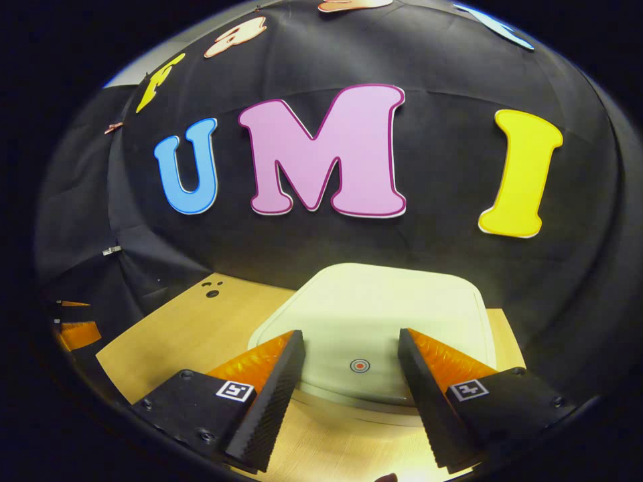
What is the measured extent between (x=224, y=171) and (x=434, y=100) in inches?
19.39

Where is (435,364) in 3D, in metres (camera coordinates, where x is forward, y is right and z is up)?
(0.084, 0.058, -0.075)

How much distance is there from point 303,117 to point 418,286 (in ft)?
1.26

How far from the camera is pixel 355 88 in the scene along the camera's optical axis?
0.29 m

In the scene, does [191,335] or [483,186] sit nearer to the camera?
[483,186]

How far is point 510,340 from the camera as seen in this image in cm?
33.3

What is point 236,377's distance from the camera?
7.9 cm

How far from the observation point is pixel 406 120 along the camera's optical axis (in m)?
0.29

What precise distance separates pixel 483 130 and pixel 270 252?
1.967 feet

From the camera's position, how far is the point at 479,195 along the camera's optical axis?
0.31 meters

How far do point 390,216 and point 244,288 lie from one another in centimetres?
61.3

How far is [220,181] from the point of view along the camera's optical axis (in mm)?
499

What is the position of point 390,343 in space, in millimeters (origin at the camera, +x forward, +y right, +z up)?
(147, 53, -93)

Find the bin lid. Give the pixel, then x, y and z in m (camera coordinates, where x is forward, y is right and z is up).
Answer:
[384, 308], at (0.195, 0.060, -0.075)

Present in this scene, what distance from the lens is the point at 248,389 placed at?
0.215 ft

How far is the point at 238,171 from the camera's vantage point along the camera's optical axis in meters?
0.46

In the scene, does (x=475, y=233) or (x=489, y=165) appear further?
(x=475, y=233)

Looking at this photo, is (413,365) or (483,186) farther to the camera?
(483,186)
